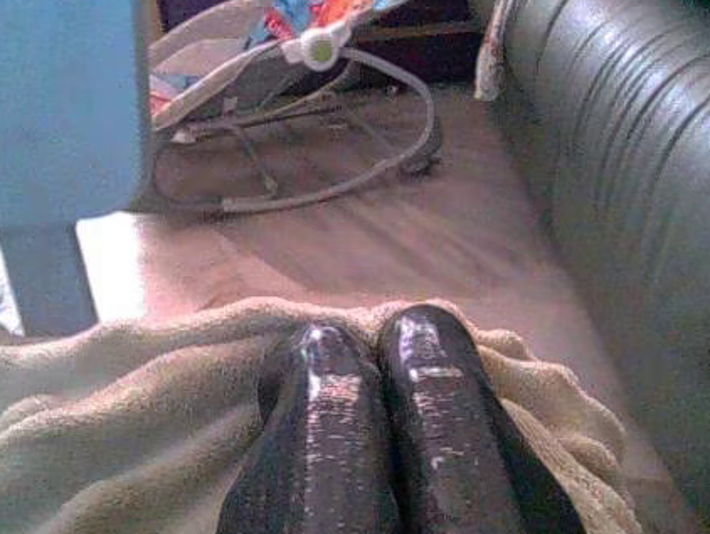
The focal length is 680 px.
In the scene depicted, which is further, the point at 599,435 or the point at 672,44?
the point at 672,44

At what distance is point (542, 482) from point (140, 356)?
0.290 ft

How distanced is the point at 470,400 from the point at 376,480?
0.015 metres

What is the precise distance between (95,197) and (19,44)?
0.090 metres

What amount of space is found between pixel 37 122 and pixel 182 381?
322 millimetres

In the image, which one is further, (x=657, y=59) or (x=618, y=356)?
(x=618, y=356)

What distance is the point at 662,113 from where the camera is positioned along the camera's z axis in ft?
1.967

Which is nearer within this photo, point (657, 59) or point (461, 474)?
point (461, 474)

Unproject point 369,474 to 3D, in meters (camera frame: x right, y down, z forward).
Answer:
(0.001, 0.019, 0.062)

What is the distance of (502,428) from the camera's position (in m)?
0.070

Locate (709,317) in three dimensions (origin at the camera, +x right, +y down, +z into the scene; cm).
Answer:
(25.2, 3.6, 50.2)

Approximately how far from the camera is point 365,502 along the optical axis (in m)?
0.060

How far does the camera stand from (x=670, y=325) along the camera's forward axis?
563 millimetres

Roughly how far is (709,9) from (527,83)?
32.8cm

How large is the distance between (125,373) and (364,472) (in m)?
0.084

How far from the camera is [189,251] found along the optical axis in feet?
3.972

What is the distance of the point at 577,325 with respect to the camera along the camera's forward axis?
0.969 metres

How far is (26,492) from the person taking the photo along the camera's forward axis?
0.105m

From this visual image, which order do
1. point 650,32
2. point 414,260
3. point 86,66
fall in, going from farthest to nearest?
point 414,260, point 650,32, point 86,66

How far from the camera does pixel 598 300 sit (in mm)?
789

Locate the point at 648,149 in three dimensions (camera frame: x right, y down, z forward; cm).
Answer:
(25.1, -10.0, 60.9)

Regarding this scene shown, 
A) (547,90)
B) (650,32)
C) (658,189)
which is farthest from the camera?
(547,90)

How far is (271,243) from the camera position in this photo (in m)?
1.214
